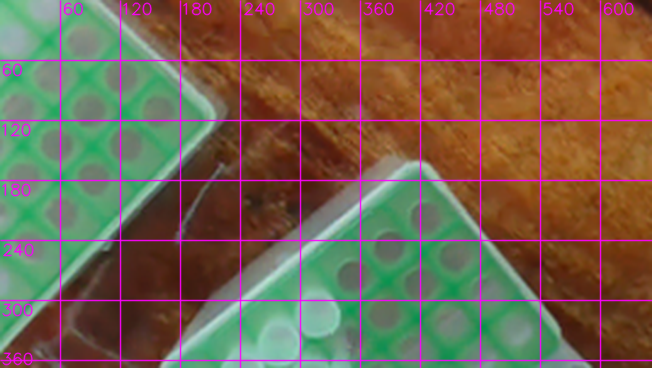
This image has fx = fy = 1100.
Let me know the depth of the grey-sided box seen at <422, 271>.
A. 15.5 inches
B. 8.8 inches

A.

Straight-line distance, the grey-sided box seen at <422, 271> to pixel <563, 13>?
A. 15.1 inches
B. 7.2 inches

B.

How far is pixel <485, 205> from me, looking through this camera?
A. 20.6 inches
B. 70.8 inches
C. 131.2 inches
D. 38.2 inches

A.

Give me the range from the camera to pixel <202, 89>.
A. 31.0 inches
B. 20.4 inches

B.

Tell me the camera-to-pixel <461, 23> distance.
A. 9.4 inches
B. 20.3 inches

B.

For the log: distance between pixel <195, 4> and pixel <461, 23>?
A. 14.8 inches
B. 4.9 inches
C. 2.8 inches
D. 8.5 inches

B.

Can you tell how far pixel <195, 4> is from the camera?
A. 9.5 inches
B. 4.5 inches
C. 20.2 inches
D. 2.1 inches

C.

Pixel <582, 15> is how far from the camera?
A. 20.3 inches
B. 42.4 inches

A.

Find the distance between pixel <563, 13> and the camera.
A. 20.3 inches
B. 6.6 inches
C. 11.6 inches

A.

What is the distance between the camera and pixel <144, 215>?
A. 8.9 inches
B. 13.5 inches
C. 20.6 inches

C.

